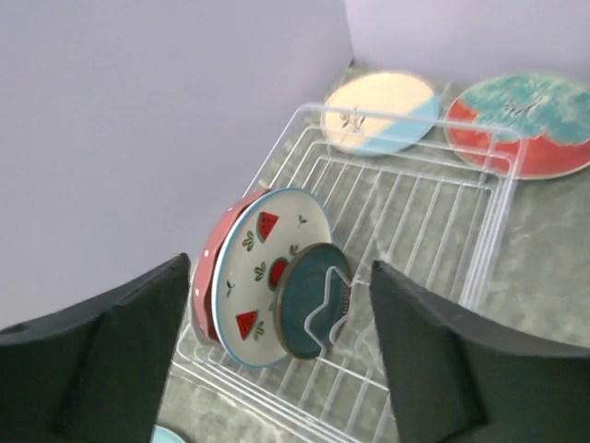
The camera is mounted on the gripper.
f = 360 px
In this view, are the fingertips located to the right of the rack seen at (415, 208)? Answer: nope
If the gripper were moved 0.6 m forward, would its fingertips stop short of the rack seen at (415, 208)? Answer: nope
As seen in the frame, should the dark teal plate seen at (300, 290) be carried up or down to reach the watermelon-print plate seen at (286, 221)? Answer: up
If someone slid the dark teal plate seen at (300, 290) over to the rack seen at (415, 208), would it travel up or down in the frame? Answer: up
